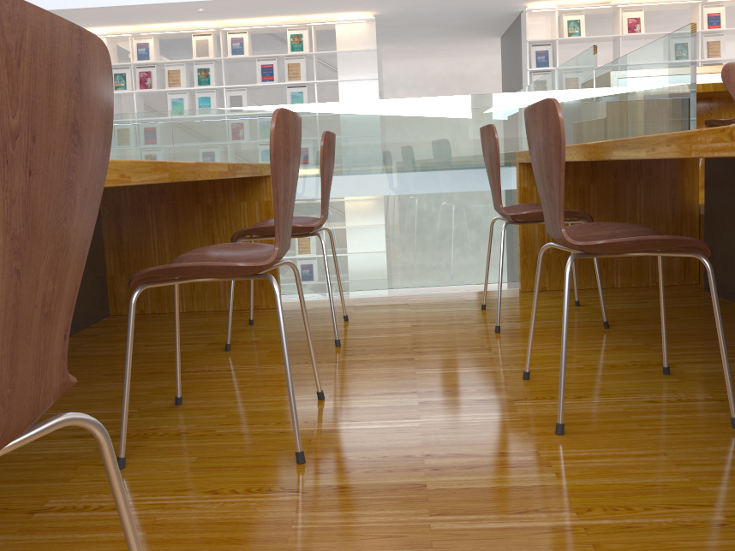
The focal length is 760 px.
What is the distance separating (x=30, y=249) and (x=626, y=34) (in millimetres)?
9154

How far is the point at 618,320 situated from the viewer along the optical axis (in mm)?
2641

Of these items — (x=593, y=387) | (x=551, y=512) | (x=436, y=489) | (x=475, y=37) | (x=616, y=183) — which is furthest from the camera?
(x=475, y=37)

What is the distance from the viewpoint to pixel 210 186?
10.3 feet

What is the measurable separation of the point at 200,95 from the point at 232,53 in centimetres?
63

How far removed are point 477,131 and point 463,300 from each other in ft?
2.41

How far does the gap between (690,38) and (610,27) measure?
7888 millimetres

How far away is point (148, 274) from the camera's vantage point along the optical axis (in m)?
1.50

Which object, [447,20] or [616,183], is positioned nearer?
[616,183]

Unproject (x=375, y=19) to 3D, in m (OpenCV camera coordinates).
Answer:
(0.10, -3.09, 9.08)

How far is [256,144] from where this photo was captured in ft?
10.6

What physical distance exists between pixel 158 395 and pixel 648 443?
1210mm

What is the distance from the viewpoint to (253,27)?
28.9ft

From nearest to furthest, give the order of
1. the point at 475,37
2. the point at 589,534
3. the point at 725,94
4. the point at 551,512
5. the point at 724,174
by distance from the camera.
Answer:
1. the point at 589,534
2. the point at 551,512
3. the point at 724,174
4. the point at 725,94
5. the point at 475,37

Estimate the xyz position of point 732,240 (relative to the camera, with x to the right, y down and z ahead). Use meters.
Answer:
(1.36, -0.13, 2.85)

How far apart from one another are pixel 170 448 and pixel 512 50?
30.2 feet

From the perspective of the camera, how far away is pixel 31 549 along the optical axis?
1.20 metres

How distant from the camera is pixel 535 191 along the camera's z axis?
3234 millimetres

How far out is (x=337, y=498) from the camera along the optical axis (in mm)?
1330

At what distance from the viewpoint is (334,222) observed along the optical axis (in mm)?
3280

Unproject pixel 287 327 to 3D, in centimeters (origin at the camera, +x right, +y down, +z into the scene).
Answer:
(-29, 19, 280)

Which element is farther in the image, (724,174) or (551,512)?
(724,174)

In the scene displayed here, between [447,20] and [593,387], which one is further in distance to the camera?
[447,20]
